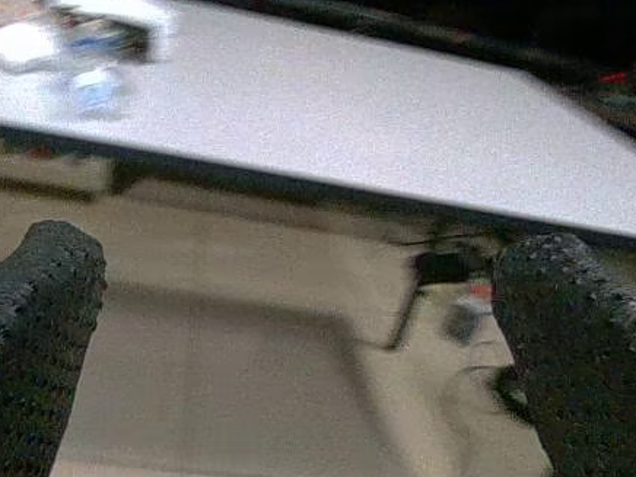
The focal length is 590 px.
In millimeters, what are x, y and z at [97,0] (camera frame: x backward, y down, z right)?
(-740, -316, -293)

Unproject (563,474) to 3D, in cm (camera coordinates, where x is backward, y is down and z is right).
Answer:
(-9.1, 3.4, 3.5)

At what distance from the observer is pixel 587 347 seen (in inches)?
3.28

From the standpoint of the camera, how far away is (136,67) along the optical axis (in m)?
0.634

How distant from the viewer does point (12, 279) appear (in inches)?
2.87

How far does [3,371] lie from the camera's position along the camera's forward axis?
0.062 meters

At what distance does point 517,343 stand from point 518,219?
475 mm

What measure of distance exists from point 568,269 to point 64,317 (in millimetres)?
72

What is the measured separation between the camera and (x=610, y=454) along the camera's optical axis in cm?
7.9

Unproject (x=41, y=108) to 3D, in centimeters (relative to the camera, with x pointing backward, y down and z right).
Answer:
(-48.8, -11.3, -24.1)

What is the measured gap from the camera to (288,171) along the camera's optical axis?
0.504 m

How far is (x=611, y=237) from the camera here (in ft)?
1.887

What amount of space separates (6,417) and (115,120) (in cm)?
48.2

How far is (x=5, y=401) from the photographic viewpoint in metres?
0.062

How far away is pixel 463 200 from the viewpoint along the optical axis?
542mm

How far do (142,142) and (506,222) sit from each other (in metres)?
0.332
